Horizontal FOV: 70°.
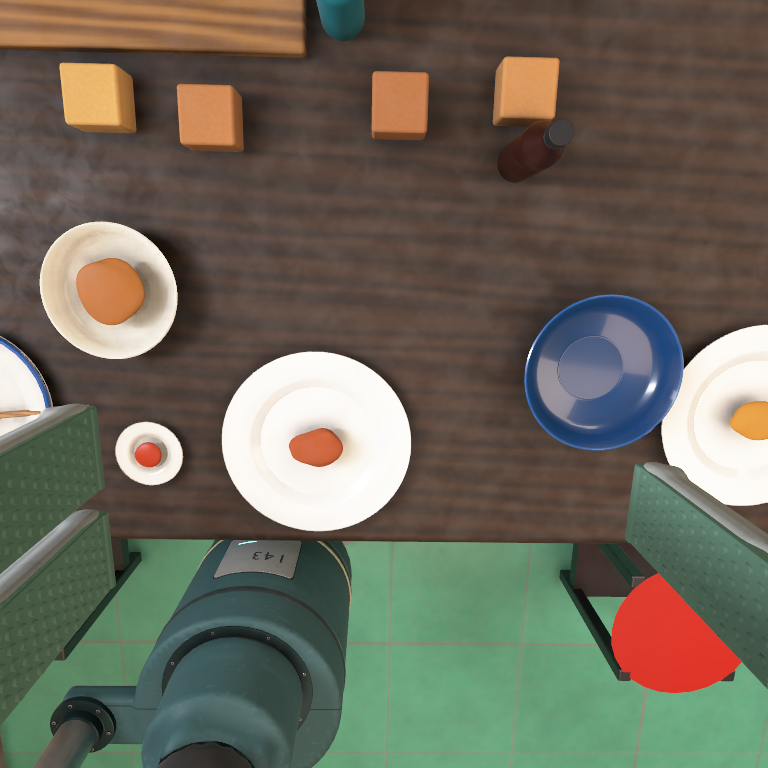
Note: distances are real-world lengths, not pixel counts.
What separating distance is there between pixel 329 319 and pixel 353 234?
0.123 metres

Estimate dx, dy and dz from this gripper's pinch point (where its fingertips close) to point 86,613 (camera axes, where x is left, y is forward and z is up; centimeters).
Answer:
(8.3, -1.3, -3.0)

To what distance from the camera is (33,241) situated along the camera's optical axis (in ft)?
2.472

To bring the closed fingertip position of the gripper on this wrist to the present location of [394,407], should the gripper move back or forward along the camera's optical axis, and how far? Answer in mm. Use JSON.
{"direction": "forward", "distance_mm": 626}

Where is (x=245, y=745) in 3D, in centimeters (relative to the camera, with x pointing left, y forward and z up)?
(15.8, 62.4, -41.3)

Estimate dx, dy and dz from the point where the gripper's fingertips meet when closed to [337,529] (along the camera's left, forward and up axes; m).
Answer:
(0.069, 0.688, -0.193)

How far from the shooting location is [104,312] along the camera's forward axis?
0.730 m

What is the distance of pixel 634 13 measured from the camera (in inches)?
27.60

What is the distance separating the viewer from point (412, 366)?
0.802 m

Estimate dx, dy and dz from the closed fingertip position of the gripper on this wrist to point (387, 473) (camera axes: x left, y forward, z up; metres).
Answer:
(-0.009, 0.650, -0.098)

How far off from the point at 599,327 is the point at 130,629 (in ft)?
5.875

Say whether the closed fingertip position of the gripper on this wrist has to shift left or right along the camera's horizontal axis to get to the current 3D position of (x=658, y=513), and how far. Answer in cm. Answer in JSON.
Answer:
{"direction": "right", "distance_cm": 8.3}

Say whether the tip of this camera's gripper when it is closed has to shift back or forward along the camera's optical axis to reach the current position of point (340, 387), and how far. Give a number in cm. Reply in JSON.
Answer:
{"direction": "forward", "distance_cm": 62.5}

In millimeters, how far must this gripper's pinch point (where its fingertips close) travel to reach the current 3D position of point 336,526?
695

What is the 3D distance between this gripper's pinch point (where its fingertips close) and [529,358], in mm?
612

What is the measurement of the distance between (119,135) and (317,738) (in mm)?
877

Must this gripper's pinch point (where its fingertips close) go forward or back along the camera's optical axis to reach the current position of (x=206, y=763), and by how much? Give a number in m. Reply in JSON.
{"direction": "forward", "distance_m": 0.405}

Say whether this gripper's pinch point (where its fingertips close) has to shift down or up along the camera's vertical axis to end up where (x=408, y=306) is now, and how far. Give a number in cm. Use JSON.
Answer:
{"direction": "up", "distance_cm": 14.8}

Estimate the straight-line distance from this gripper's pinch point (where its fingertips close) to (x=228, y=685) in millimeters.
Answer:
610

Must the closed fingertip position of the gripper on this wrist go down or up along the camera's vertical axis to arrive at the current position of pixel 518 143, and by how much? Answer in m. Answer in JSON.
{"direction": "up", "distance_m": 0.313}
